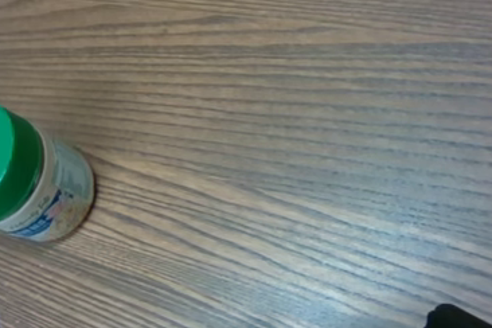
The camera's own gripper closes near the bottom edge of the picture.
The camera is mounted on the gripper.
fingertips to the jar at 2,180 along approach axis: 12.1 cm
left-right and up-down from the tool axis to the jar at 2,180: left 10.9 cm, then down 2.6 cm
